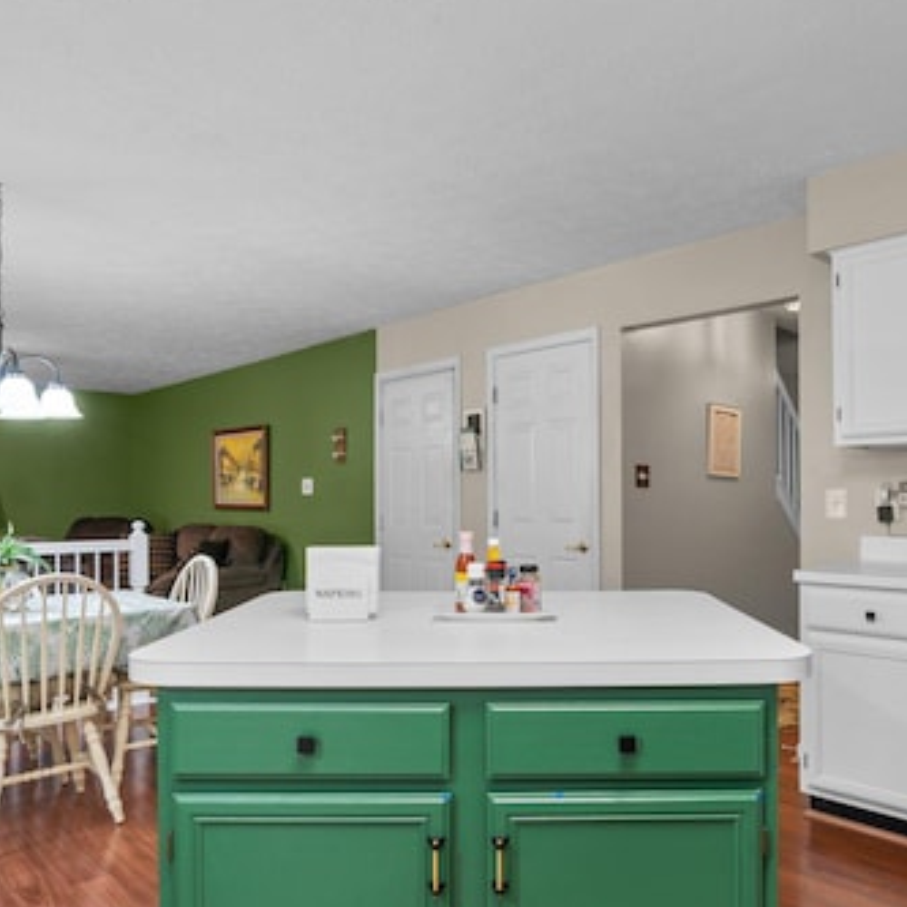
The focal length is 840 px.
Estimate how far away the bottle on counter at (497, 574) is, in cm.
193.0
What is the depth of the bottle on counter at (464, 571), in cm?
195.7
